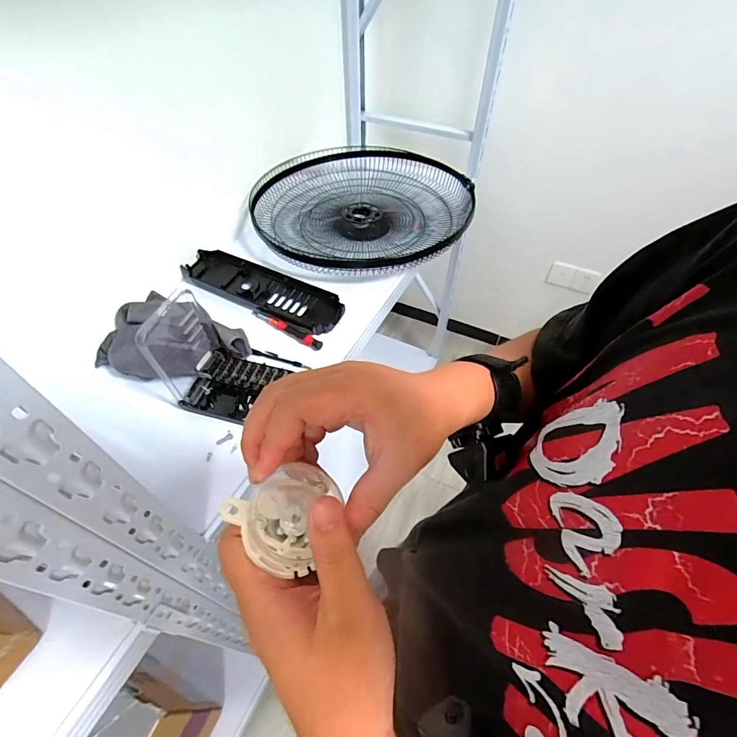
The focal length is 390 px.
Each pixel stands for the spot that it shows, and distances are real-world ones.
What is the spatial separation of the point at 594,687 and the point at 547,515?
0.08m

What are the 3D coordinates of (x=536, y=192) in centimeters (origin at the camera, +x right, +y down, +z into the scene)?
(55.1, -57.8, 129.2)

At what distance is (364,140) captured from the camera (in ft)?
3.81

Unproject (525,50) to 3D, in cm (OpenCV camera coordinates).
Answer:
(36.2, -73.2, 90.7)

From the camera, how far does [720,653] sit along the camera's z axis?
155 millimetres

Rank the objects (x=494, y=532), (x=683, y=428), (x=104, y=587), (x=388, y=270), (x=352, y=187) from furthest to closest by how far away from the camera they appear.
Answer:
(x=352, y=187), (x=388, y=270), (x=104, y=587), (x=494, y=532), (x=683, y=428)

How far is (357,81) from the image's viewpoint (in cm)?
103.6

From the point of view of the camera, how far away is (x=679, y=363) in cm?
20.8

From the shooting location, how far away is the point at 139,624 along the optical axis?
1.444 ft

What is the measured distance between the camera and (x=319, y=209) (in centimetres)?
89.6

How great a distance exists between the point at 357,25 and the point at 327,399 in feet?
3.61

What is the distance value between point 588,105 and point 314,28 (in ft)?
2.43

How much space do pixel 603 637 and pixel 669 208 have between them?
5.711ft

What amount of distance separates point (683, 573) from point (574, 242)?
1.56 meters

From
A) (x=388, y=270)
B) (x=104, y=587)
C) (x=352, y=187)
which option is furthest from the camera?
(x=352, y=187)

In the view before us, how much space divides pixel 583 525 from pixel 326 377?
0.16 meters

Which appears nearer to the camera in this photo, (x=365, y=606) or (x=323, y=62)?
(x=365, y=606)

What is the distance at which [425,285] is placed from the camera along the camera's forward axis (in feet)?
4.78

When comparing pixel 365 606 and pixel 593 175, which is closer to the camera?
pixel 365 606

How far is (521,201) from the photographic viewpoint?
1323 millimetres

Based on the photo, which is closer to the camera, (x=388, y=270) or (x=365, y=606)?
(x=365, y=606)

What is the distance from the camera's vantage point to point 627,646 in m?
0.18

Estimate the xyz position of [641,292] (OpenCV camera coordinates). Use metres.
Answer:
(0.194, -0.054, 0.280)
